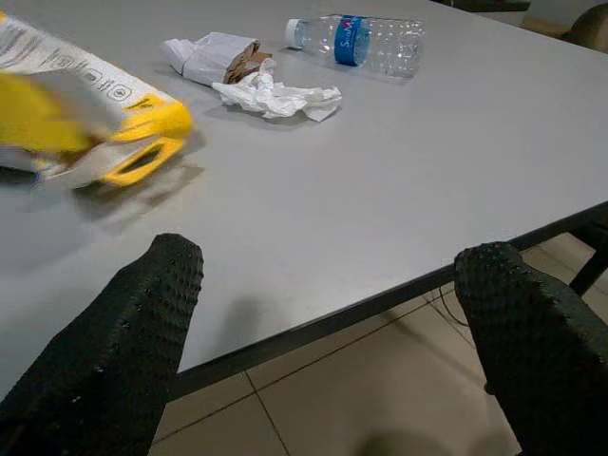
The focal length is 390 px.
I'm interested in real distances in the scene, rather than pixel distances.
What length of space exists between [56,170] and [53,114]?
2.4 centimetres

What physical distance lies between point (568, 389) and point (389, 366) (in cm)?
90.0

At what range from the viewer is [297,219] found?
210mm

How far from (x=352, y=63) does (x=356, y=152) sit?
18.7 centimetres

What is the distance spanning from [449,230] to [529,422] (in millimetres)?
155

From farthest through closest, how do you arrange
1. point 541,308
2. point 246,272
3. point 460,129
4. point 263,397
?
point 263,397 > point 460,129 > point 246,272 > point 541,308

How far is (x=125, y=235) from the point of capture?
0.186m

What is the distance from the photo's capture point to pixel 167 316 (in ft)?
0.251

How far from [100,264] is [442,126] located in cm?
27.3

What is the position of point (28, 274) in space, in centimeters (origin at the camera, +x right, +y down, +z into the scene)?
(-11.5, 2.2, 16.2)

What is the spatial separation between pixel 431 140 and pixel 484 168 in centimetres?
4.7

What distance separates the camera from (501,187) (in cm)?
25.7

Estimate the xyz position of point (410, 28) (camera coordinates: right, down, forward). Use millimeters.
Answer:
(106, -192, 380)

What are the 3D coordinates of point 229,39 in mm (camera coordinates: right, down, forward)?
(-65, -160, 336)

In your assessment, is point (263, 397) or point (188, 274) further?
point (263, 397)

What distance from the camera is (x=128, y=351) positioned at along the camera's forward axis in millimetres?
62

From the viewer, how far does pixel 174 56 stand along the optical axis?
1.141 feet

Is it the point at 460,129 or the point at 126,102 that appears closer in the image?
the point at 126,102

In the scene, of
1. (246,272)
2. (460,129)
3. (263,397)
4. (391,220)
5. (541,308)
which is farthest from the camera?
(263,397)

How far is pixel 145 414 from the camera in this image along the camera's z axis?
0.223 feet

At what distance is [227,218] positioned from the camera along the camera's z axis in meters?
0.204

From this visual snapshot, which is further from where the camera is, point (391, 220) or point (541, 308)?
point (391, 220)

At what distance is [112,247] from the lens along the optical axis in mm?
179
